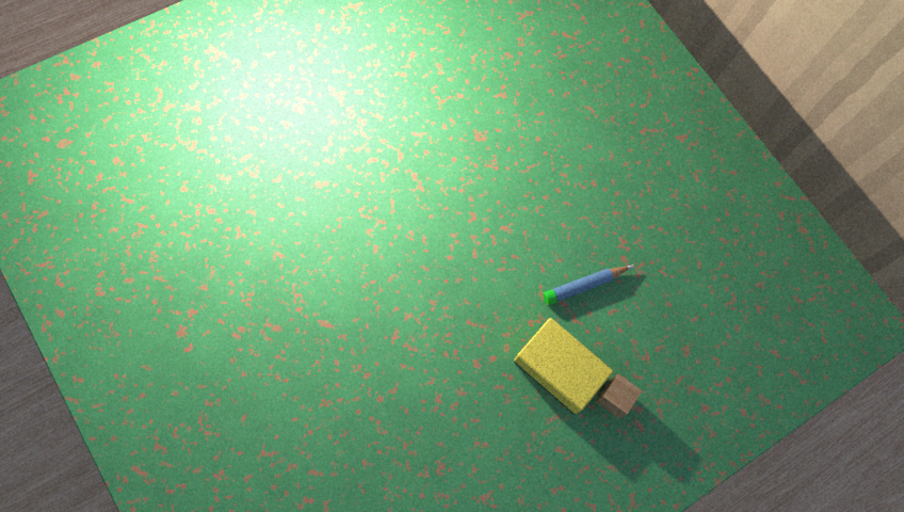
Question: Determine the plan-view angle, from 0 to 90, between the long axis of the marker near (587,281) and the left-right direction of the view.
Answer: 23 deg

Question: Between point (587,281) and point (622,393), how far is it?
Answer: 16.4 cm

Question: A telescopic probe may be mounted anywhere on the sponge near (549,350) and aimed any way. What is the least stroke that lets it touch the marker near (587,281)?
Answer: 2.7 cm

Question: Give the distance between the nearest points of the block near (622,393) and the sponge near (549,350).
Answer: 0.7 cm

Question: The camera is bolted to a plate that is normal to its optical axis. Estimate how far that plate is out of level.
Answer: 21 deg

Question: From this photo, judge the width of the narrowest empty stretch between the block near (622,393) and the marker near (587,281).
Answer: 12.4 cm

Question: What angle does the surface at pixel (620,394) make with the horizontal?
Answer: 0 deg

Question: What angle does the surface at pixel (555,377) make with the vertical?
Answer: 89 deg

